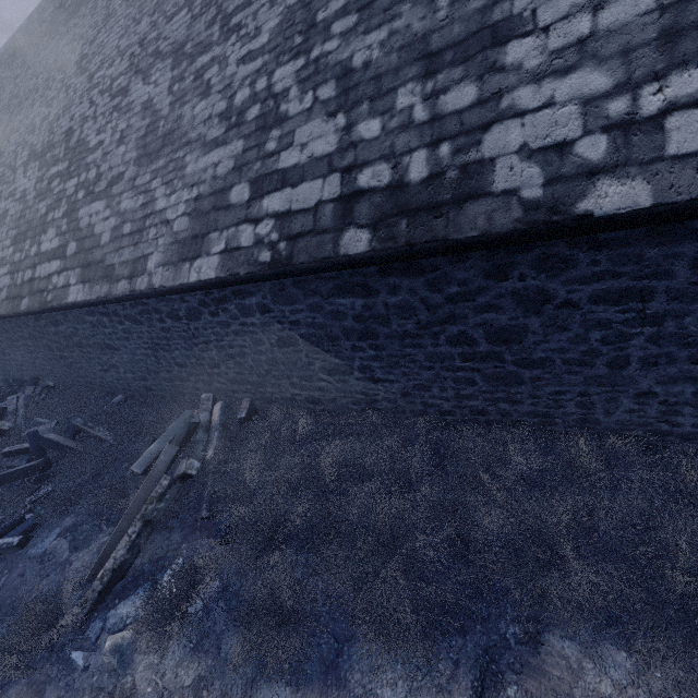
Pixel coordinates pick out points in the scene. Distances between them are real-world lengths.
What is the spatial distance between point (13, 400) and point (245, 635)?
34.9 ft

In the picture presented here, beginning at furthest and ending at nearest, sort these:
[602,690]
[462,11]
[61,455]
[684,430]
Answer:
[61,455] → [684,430] → [462,11] → [602,690]

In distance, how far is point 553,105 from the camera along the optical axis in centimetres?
268

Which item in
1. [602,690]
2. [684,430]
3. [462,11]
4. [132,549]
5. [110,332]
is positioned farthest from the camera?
[110,332]

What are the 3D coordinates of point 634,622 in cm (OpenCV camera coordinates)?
(230, 220, 281)

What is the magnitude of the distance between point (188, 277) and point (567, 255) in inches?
170

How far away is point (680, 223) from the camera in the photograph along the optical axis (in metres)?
2.45

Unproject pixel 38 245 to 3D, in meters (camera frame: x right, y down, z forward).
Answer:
(-6.59, -2.19, 7.41)

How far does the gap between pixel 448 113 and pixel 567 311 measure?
80.9 inches

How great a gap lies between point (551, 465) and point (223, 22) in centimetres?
761

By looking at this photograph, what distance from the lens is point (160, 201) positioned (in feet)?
17.4

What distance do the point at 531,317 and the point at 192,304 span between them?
4.53 metres

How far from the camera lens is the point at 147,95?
6.20m

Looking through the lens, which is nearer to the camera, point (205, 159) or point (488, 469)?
point (488, 469)

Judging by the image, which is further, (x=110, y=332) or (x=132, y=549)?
(x=110, y=332)

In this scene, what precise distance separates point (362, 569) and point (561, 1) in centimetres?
531

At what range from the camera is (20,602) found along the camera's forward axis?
14.7 ft

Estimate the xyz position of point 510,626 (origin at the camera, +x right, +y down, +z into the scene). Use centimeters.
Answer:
(140, 240, 302)

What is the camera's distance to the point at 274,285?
14.2ft

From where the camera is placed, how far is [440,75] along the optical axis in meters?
3.20

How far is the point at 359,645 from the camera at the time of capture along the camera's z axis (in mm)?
3232

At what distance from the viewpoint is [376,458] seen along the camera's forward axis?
4.76 meters
